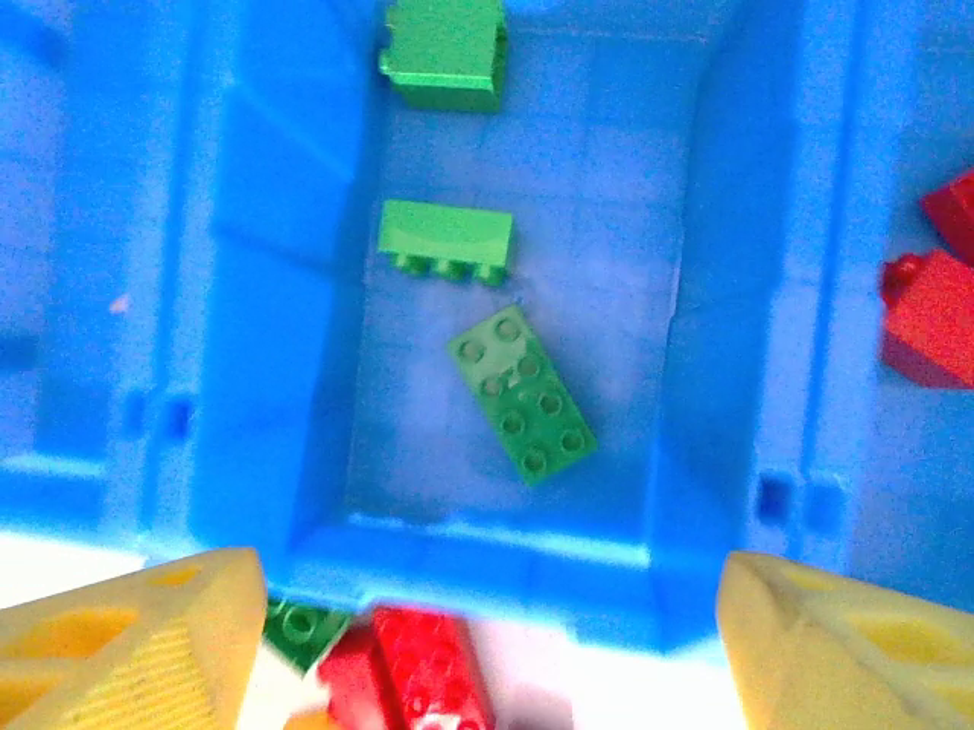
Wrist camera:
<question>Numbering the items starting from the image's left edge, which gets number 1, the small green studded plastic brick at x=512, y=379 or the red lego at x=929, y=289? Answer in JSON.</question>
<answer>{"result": "the small green studded plastic brick"}</answer>
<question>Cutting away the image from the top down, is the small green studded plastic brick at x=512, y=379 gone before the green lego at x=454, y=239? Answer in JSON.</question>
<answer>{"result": "no"}</answer>
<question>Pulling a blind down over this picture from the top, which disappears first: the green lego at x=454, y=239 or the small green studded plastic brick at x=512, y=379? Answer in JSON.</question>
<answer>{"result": "the green lego"}</answer>
